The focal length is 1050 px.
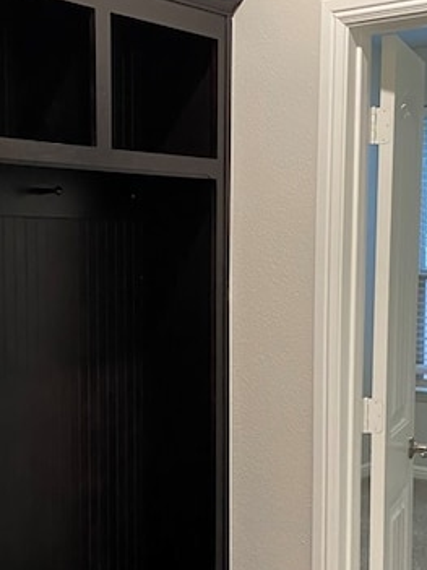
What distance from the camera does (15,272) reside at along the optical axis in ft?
8.71

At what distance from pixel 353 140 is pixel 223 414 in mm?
837

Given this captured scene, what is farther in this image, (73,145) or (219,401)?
(219,401)

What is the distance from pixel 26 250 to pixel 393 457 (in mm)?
1206

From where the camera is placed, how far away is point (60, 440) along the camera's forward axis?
9.23 feet

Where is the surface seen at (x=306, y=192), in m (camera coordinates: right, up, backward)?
(0.24, 0.24, -2.84)

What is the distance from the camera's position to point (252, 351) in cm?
295

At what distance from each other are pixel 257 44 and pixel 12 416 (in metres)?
1.21

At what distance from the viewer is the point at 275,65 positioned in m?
2.89

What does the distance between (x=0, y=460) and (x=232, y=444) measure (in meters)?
0.70

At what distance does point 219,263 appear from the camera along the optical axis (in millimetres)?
2946

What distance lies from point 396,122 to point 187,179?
1.97 ft

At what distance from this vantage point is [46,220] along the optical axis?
8.96ft

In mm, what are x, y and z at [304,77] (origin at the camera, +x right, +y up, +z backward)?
(237, 547, -2835)

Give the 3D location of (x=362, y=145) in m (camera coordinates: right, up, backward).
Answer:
(0.39, 0.37, -2.83)

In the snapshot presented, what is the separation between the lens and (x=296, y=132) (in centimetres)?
285

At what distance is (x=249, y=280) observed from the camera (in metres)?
2.95

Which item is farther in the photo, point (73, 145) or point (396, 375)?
point (396, 375)

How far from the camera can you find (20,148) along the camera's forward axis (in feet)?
7.63

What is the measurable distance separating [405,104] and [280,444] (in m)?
1.05
